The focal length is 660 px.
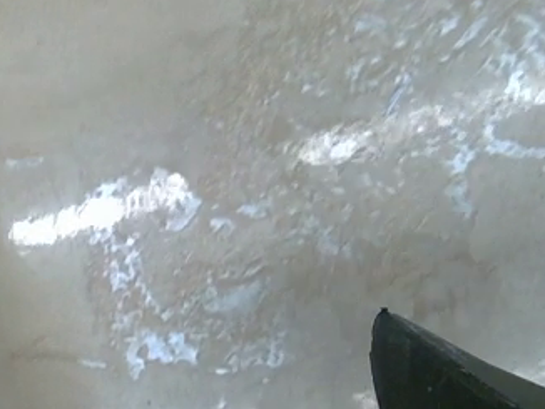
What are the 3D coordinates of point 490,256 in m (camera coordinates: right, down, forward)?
(0.068, 0.017, 0.218)

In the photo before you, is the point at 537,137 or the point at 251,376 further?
the point at 251,376

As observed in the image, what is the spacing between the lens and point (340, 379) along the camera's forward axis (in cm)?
22.9

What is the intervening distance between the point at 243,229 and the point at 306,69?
0.194 feet

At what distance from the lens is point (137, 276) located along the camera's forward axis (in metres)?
0.244

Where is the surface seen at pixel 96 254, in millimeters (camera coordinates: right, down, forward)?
(-68, 19, 248)

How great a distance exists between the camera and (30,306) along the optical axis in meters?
0.255

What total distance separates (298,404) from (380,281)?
2.08 inches

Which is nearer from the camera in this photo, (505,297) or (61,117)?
(505,297)

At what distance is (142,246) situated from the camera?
0.799 feet

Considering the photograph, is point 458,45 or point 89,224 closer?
point 458,45

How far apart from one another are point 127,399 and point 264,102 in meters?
0.124

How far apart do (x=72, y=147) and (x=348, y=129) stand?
10.4 cm

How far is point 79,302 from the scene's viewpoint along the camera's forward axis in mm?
250

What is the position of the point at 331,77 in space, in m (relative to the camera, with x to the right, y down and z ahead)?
(0.019, -0.042, 0.228)

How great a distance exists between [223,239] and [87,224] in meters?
0.055

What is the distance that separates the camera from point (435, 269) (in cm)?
22.2

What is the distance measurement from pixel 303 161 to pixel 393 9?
0.185 feet

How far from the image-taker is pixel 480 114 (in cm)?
21.8

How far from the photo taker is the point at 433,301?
0.222 m

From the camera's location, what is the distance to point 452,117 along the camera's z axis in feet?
0.722
